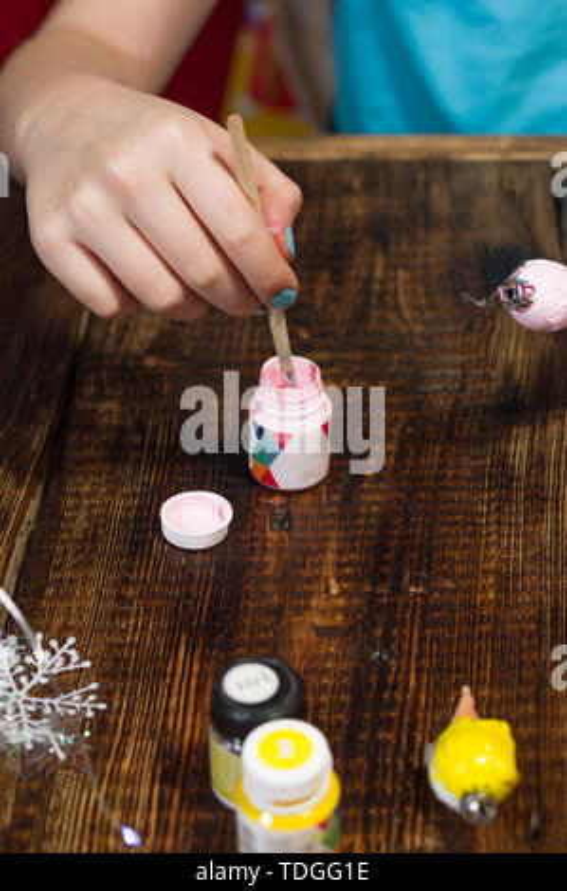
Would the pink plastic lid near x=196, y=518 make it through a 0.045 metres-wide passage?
Yes.
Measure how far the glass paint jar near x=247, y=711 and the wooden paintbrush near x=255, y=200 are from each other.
About 0.223 metres.
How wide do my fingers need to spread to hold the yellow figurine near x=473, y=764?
About 0.031 metres.
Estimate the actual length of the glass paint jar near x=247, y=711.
About 0.052 metres.
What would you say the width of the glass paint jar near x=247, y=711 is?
About 0.032 metres.
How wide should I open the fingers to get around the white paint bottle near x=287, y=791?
About 0.034 metres.
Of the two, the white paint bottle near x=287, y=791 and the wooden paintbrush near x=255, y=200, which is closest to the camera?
The white paint bottle.
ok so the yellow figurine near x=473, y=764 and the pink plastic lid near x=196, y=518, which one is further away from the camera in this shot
The pink plastic lid.
